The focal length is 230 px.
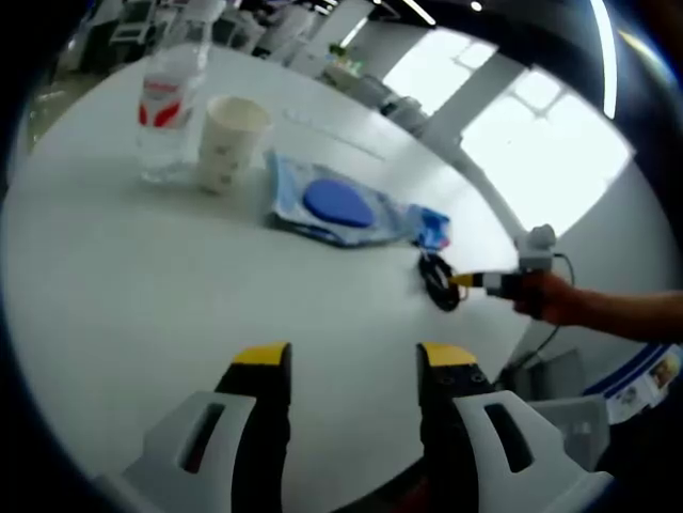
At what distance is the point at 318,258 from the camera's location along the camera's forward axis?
229mm

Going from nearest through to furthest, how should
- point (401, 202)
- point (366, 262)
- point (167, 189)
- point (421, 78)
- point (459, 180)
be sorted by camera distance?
point (167, 189)
point (366, 262)
point (401, 202)
point (459, 180)
point (421, 78)

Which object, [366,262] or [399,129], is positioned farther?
[399,129]

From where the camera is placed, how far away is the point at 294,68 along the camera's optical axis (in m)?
2.07

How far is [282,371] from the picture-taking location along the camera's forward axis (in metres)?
0.08

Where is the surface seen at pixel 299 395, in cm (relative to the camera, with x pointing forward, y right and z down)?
(13.8, -3.7, 10.5)

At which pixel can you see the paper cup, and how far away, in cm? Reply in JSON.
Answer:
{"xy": [229, 141], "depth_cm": 14.6}

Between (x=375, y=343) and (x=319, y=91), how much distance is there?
83.7cm

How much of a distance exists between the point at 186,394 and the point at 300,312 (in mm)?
115

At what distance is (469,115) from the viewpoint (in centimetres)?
220.1

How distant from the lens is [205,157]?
0.514ft

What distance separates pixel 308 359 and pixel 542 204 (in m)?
2.60

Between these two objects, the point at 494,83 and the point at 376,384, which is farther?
the point at 494,83

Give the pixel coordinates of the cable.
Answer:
(437, 280)

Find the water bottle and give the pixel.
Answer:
[169, 110]

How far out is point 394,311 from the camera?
25.0 centimetres

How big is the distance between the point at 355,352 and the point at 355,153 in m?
0.41

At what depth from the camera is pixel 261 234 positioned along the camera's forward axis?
20.4 cm

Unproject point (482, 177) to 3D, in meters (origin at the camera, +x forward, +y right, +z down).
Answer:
(2.193, 1.520, -0.840)

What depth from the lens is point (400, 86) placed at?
3160mm
